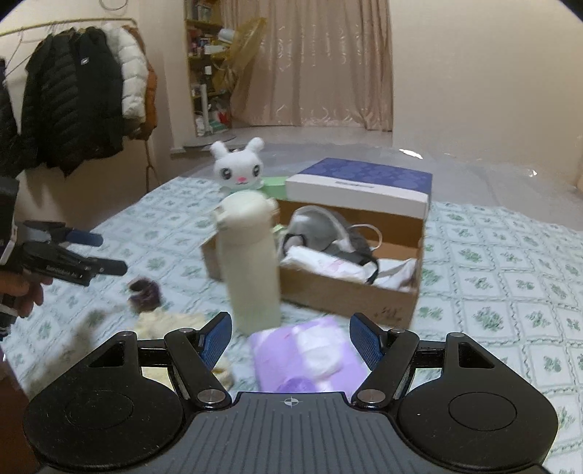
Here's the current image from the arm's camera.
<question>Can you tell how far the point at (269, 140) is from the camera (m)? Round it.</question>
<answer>I'd say 1.59m.</answer>
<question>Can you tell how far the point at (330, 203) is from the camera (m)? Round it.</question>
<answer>I'd say 0.65m.</answer>
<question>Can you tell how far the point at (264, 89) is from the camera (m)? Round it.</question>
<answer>I'd say 2.00m.</answer>
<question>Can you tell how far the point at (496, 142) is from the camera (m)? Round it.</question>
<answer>I'd say 1.02m.</answer>
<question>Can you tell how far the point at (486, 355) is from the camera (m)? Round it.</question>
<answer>I'd say 0.07m.</answer>
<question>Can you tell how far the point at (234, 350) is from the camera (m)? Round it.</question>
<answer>I'd say 0.33m.</answer>
